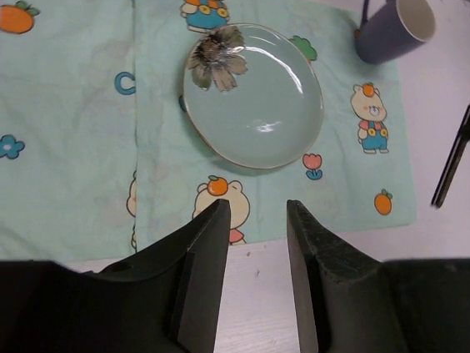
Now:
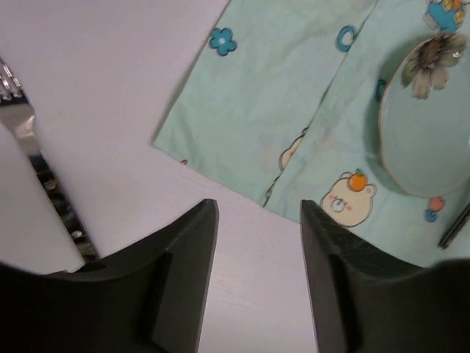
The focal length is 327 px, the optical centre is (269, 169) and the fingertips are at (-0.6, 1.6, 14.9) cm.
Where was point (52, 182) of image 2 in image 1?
out of view
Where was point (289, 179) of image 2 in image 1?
[146, 220]
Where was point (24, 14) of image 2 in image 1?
out of view
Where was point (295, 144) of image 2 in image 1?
[132, 189]
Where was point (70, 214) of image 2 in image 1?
out of view
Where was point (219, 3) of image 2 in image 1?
out of view
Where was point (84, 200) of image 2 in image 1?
out of view
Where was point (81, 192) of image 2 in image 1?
out of view
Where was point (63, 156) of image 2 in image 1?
out of view
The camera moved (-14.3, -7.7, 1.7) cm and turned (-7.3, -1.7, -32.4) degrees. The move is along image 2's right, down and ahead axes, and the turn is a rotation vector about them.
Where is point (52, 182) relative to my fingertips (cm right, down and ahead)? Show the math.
Match in image 1: out of view, so can't triangulate
Depth by eye: about 25.7 cm
Right of the camera: about -17.3 cm
Down from the camera: about 1.0 cm
Offset = (right, down, depth) - fingertips = (-17.3, 1.0, 25.7) - (-0.6, 1.6, 14.9) = (-16.7, -0.6, 10.8) cm
If I closed now, would that point be between the fingertips? no
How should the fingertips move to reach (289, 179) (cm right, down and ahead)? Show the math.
Match in image 1: (146, 220)
Lens distortion: small
Corrected for the turn = (146, 220) rotated by (7.3, 1.7, 32.4) degrees = (160, 110)
Shift in x = 160 - 289 = -129 px
Pixels from centre = 160 - 269 = -109 px
Depth = (focal length * move right - pixels from centre * move ahead) / shift = (327 * (-14.3) - (-109) * 1.7) / (-129) = (-4676.1 - (-185.3)) / (-129) = -4490.8 / (-129) = 34.8 cm
Right of the camera = (x - centre x) * depth / focal length = (289 - 269) * 34.8 / 327 = 2.1 cm
Down from the camera = (y - centre y) * depth / focal length = (179 - 169) * 34.8 / 327 = 1.1 cm
Offset = (right, down, depth) - fingertips = (2.1, 1.1, 34.8) - (-0.6, 1.6, 14.9) = (2.7, -0.5, 19.9) cm
If I closed now, would that point be between the fingertips? no
